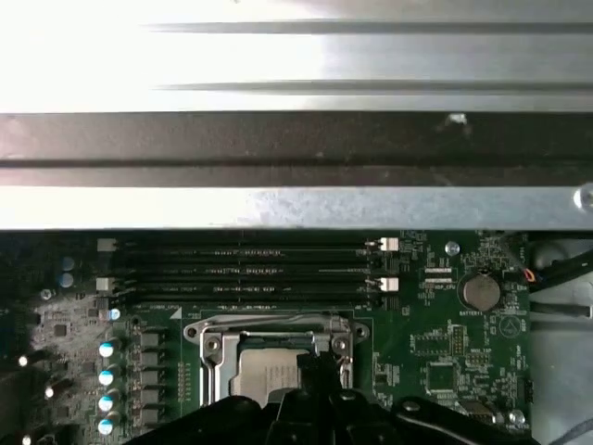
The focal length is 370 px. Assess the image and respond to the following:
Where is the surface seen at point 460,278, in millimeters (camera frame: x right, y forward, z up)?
(94, 206, -29)

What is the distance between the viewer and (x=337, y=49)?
0.232m

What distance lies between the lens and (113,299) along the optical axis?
0.632 feet

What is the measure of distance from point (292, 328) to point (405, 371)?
0.068 meters

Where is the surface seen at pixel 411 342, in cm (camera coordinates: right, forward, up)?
(6.6, 20.5, -6.5)

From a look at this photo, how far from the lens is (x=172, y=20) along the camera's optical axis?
231 millimetres

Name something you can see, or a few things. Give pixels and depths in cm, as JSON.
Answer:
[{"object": "socket", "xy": [268, 348], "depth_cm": 19.7}, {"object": "round silver coin battery", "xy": [479, 291], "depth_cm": 20.0}]

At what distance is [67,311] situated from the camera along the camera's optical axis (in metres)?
0.205

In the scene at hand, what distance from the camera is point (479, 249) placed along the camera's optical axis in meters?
0.207

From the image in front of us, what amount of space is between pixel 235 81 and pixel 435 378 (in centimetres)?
21.4

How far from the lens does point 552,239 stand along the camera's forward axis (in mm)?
221

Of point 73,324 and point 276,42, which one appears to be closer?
point 73,324

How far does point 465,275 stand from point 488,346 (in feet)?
0.137

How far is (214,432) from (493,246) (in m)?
0.179

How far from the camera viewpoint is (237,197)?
0.187ft

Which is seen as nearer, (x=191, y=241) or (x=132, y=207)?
(x=132, y=207)

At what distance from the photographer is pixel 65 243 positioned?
206 mm

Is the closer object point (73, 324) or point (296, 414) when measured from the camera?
point (296, 414)
